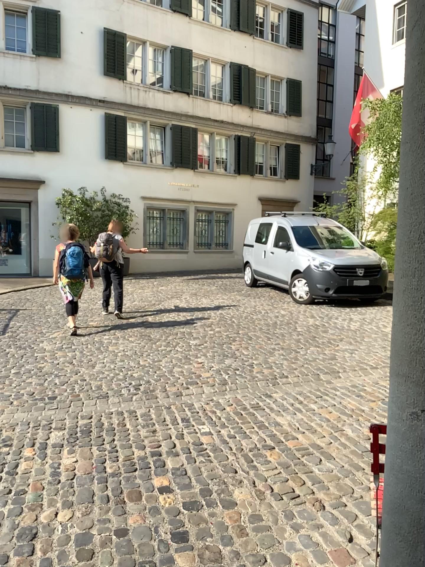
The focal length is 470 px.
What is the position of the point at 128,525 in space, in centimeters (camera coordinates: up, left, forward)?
(-121, 42, 237)

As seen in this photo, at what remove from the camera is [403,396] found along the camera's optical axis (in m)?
1.14

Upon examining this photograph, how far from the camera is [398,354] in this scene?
3.83 feet

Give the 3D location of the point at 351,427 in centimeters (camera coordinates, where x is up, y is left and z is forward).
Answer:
(-107, -102, 349)

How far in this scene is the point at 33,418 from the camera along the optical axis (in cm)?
372

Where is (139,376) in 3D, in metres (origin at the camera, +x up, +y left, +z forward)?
(-0.95, 0.74, 4.74)

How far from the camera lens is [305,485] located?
270cm

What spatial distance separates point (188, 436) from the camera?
3.42 metres

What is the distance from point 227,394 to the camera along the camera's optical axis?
14.0 ft

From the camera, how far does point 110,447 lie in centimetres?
324

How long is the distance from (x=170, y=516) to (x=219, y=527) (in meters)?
0.27

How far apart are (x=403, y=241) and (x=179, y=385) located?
364cm

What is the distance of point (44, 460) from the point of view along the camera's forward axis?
3.06m

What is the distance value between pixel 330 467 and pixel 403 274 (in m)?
2.11

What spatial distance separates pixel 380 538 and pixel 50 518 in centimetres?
184

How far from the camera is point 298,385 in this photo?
4.46m
